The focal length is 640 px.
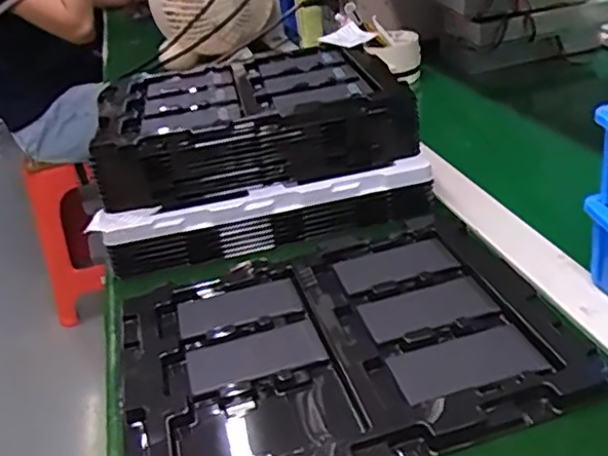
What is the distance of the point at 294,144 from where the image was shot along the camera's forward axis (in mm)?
544

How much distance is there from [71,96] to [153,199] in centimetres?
97.9

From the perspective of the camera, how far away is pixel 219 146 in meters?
0.540

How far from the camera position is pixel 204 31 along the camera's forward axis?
3.284 ft

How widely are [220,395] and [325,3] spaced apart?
79.5 cm

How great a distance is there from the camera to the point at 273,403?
39.4 cm

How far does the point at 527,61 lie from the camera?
2.884 ft

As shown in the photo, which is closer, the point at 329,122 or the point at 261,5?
the point at 329,122

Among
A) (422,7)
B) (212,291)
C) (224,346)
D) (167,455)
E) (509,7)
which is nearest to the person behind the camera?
(167,455)

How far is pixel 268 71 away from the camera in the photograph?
0.677 metres

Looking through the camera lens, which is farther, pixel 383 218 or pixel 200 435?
pixel 383 218

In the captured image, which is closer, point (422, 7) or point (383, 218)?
point (383, 218)

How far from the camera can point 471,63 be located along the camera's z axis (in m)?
0.864

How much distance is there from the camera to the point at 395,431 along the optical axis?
0.345 m

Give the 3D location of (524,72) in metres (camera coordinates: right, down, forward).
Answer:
(0.310, -0.219, 0.895)

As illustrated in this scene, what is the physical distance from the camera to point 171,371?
413mm

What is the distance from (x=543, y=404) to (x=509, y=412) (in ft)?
0.071

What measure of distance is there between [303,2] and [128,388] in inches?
33.34

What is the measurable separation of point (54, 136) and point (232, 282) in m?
1.167

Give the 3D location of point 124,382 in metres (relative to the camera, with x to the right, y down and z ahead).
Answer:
(-0.116, 0.100, 0.412)

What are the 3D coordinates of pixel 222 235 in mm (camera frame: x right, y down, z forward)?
(-69, 6, 534)

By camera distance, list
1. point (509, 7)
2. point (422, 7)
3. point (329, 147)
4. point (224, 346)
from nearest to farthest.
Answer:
point (224, 346) < point (329, 147) < point (509, 7) < point (422, 7)

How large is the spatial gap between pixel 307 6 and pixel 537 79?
15.67 inches
